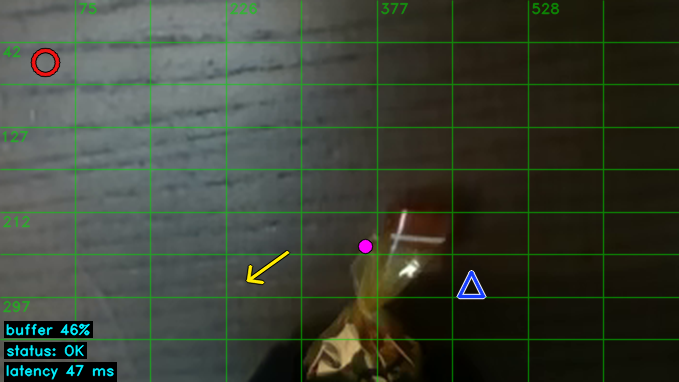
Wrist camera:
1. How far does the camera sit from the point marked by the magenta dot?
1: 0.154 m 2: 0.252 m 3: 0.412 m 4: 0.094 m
4
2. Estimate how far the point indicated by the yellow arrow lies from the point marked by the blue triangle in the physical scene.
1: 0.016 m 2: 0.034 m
2
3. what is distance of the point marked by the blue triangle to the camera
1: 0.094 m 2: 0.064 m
1
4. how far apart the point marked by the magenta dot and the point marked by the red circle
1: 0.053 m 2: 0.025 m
1
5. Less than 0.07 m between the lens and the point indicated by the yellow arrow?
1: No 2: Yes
1
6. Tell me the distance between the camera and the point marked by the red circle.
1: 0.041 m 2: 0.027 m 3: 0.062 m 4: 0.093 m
4
